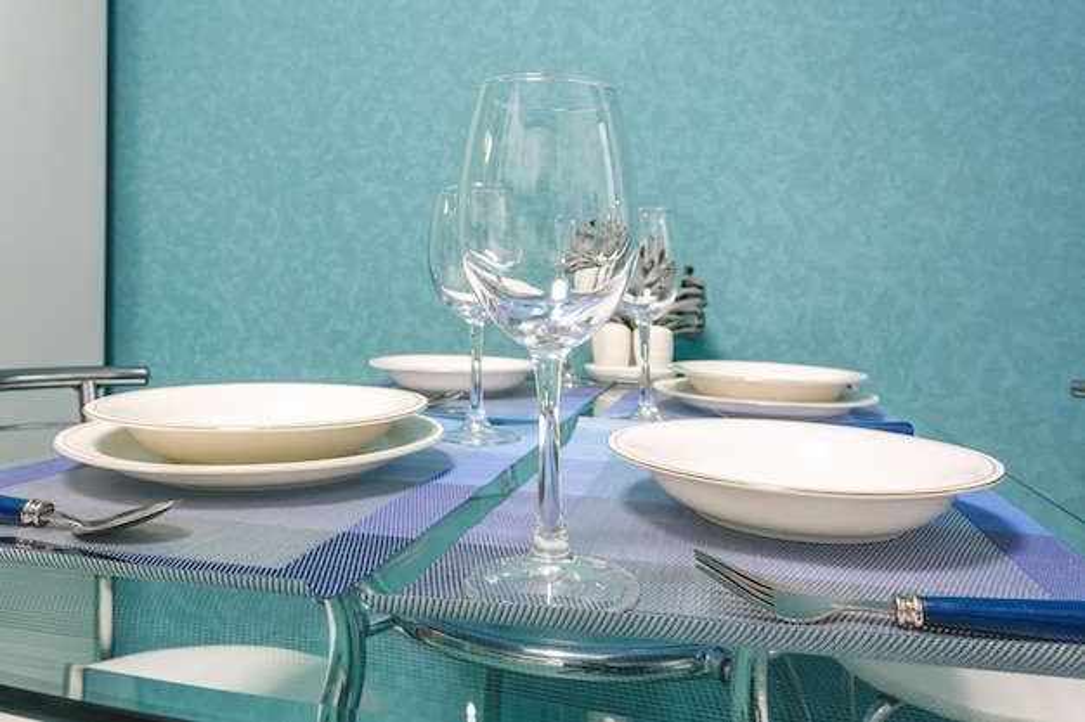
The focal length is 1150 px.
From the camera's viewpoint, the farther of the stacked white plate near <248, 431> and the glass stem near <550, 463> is the stacked white plate.
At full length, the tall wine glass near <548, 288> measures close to 0.24 m.
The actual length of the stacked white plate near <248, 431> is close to 0.22 m.
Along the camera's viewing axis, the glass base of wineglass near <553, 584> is 0.50 m out.
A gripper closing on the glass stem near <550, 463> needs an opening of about 0.01 m.
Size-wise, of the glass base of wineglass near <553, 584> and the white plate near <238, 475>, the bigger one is the white plate.
